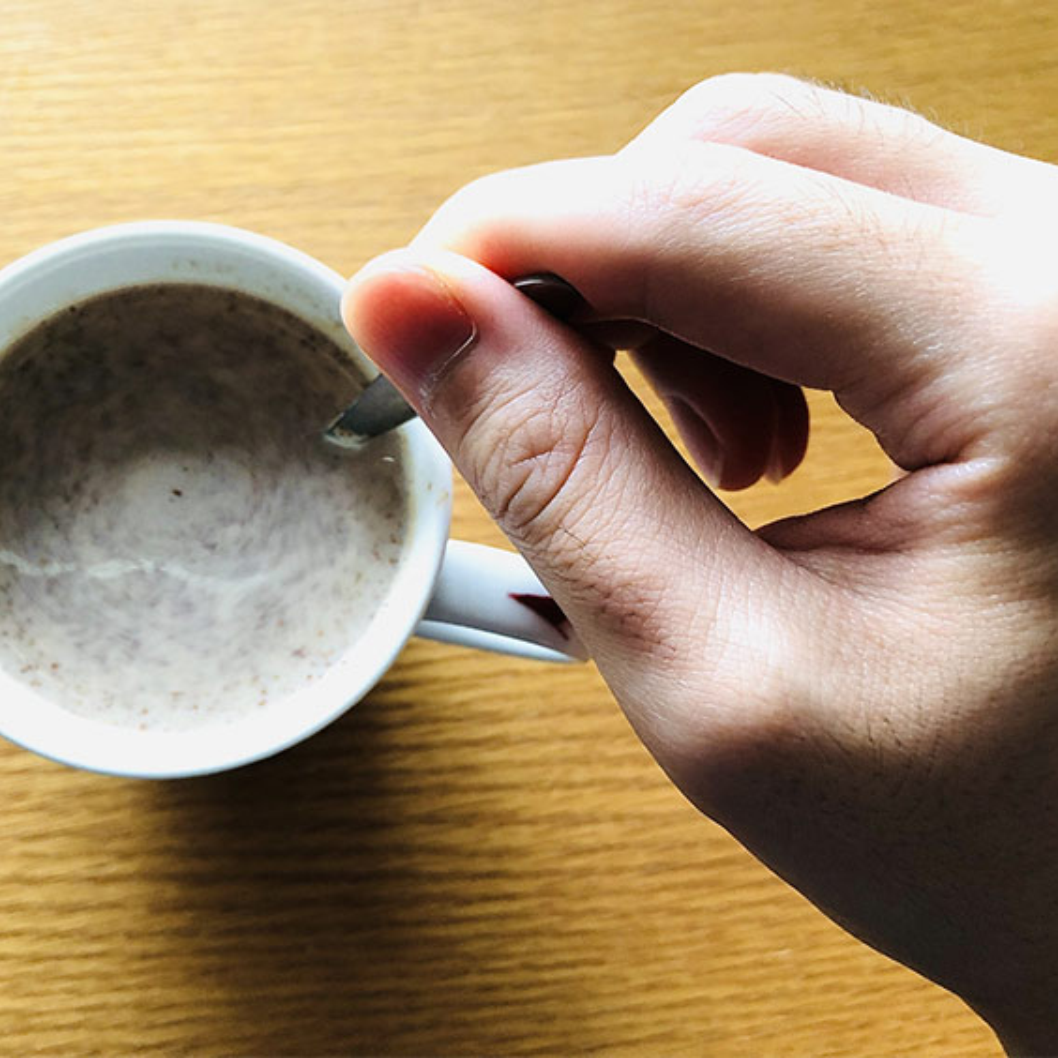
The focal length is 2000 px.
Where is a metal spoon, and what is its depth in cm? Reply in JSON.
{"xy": [392, 404], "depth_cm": 27.2}
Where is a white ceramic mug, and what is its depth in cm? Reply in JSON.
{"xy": [96, 745], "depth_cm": 26.6}
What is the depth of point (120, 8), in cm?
31.6
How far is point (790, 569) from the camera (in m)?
0.244
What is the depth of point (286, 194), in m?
0.311
